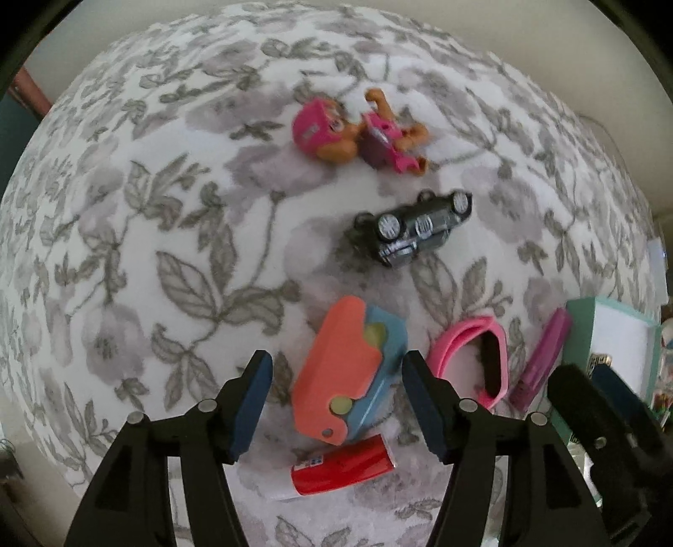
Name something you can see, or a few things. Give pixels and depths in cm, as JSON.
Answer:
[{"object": "red tube", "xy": [345, 469], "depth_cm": 10.3}, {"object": "floral blanket", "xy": [168, 211], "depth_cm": 13.5}, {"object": "black toy car", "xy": [417, 229], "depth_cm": 11.3}]

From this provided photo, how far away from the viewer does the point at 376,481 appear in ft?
0.40

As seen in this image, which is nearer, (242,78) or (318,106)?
(318,106)

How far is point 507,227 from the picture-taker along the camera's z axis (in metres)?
0.15

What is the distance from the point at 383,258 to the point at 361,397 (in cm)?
6.4

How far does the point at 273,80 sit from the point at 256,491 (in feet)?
0.97

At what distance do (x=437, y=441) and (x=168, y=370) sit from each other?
142mm

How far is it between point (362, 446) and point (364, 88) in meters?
0.23

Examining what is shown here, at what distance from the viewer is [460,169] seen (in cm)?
14.8

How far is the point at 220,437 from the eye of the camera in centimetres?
6.3

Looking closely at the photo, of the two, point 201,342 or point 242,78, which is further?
point 242,78

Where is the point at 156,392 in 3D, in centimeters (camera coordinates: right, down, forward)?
(-10.9, 6.3, 12.0)

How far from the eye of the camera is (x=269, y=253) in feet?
0.45

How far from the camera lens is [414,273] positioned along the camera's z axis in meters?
0.14

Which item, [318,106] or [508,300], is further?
[508,300]

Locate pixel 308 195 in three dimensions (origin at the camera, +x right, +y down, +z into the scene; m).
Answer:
(-0.016, -0.054, 0.141)

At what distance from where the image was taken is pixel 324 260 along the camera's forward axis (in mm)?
137

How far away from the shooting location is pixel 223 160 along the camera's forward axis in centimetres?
14.1
